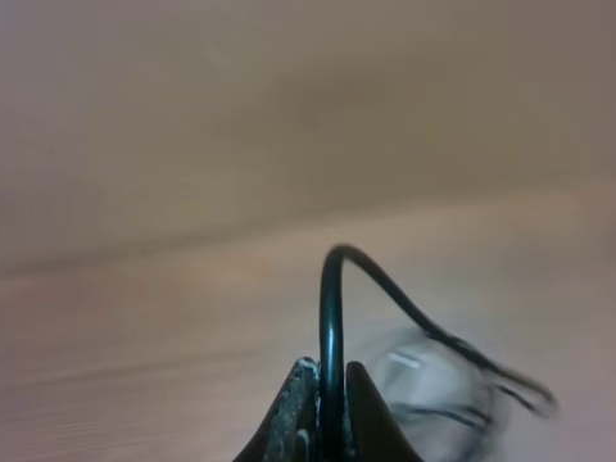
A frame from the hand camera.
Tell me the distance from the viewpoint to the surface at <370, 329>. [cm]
Around 48.0cm.
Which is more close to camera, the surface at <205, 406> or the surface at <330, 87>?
The surface at <330, 87>.
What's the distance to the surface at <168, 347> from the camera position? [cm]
Around 51.9cm.
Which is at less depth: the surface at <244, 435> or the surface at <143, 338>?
The surface at <244, 435>.
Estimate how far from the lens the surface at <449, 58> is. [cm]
Around 37.6cm.
